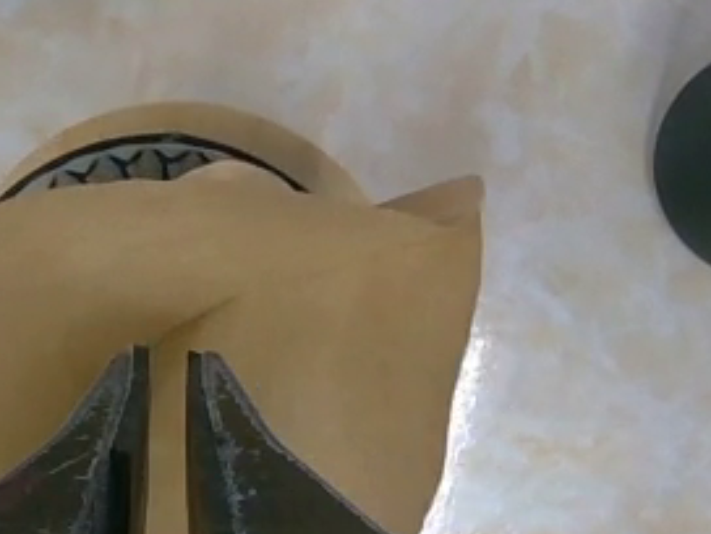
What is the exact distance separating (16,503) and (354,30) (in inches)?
13.08

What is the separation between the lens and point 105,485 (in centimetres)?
9.4

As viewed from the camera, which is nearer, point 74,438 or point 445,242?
point 74,438

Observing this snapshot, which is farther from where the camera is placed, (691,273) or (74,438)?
(691,273)

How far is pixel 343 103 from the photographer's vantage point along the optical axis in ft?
1.310

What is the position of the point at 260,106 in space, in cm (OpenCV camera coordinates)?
(-3.7, -6.2, 39.6)

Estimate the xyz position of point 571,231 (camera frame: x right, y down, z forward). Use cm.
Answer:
(8.1, -1.4, 41.0)

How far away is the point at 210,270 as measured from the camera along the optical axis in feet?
0.514

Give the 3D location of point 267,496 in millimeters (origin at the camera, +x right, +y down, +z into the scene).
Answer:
(-8, 20, 92)

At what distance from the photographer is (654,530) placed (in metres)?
0.420

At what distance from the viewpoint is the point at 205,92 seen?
39.4 cm

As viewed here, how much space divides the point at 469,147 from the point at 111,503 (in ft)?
1.070

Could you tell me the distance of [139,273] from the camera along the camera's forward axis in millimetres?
155

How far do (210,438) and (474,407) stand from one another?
1.022ft

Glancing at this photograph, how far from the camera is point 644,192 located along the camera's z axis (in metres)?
0.412

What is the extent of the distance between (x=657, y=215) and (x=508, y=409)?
0.093m

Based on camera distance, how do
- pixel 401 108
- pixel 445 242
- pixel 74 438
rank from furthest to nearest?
pixel 401 108, pixel 445 242, pixel 74 438

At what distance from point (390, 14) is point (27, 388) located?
273mm

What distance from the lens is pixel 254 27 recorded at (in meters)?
0.394

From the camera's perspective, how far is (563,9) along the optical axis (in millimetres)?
405

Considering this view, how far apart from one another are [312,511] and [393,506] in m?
0.093

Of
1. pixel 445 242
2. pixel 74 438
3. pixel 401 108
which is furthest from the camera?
pixel 401 108
